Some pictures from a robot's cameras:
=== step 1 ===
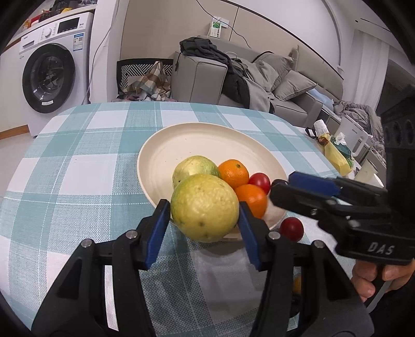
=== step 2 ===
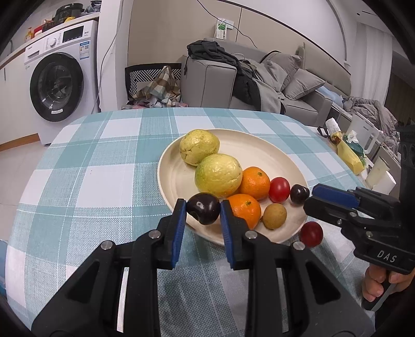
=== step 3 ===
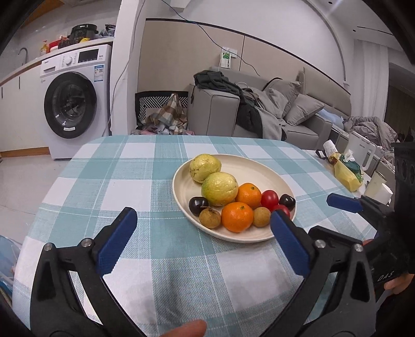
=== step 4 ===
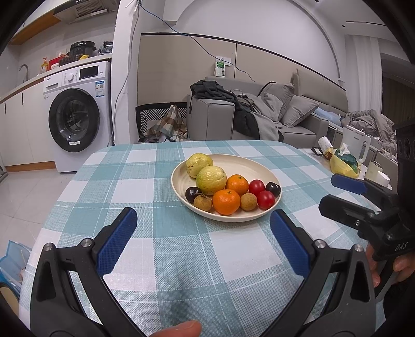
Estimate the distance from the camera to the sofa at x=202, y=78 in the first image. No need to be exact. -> Roughly 780 mm from the viewpoint.
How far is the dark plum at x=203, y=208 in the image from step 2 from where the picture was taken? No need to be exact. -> It's 111 mm away.
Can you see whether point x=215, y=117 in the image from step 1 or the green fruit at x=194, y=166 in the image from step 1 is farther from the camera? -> Point x=215, y=117 in the image from step 1 is further.
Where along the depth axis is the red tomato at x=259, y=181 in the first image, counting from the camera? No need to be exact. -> The depth is 179 mm.
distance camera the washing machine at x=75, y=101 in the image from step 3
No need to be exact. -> That's 933 mm.
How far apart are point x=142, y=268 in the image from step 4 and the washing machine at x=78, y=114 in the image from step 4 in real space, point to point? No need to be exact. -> Looks like 1428 mm.
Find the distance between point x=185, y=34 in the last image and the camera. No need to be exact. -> Looks like 1232 mm.
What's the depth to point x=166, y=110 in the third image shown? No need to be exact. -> It's 1405 mm away.
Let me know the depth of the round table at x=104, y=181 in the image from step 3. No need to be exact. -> That's 238 mm.
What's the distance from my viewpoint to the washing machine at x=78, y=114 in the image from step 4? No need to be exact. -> I'd estimate 1010 mm.
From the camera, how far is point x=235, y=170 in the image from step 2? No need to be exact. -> That's 156 mm.
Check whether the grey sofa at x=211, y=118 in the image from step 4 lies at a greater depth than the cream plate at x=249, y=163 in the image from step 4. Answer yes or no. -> Yes
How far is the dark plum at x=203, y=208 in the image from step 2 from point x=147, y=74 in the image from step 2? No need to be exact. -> roughly 1491 mm
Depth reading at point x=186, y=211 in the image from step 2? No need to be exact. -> 117 mm.
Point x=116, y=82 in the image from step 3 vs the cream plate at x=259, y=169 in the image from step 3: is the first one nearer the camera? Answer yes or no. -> No
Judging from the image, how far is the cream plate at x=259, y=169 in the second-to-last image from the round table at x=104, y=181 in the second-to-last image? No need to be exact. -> Straight line: 294 mm.
